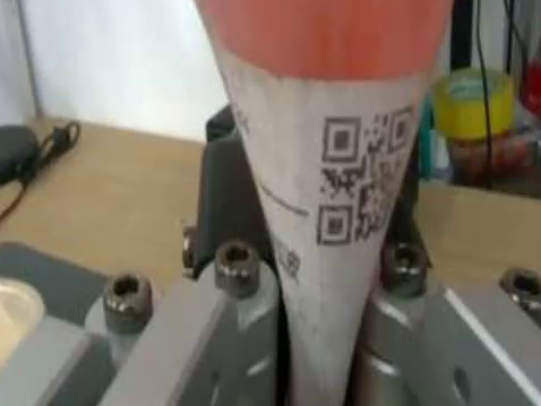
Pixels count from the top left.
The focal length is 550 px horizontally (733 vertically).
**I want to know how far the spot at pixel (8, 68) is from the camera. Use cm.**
91.9 centimetres

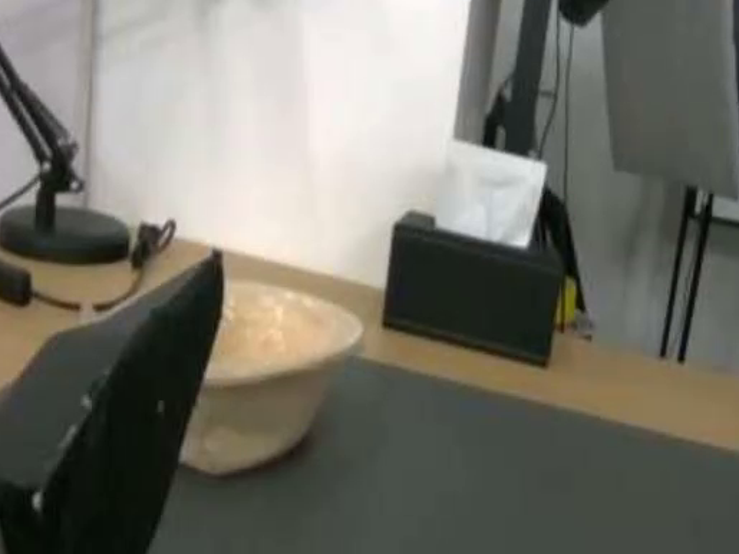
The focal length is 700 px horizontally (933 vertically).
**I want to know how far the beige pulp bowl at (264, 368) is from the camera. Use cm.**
44.0 centimetres

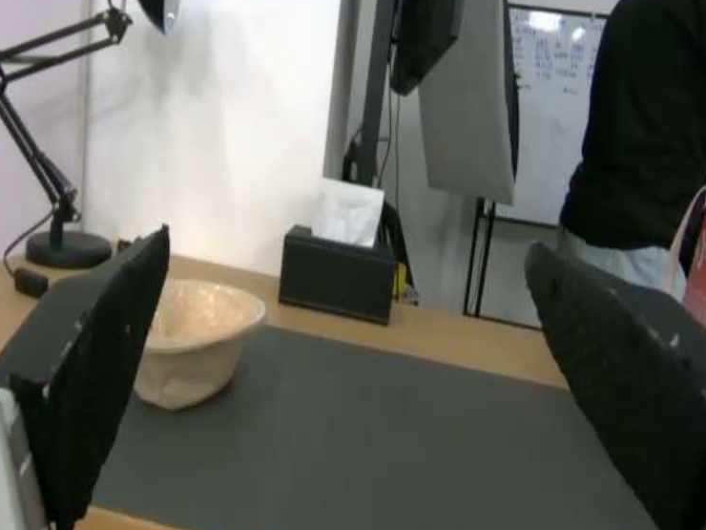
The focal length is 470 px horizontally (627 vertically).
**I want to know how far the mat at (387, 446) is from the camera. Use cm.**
49.3 centimetres

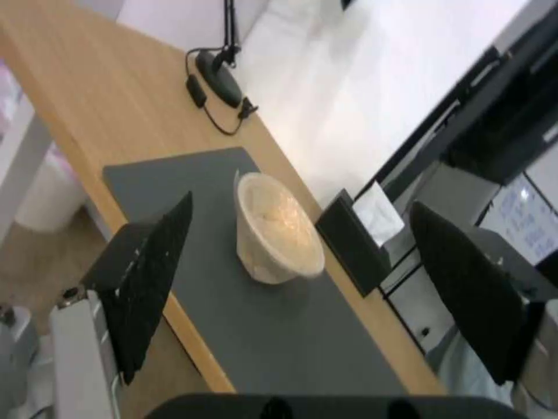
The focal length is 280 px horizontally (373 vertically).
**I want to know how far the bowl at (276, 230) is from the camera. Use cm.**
49.3 centimetres

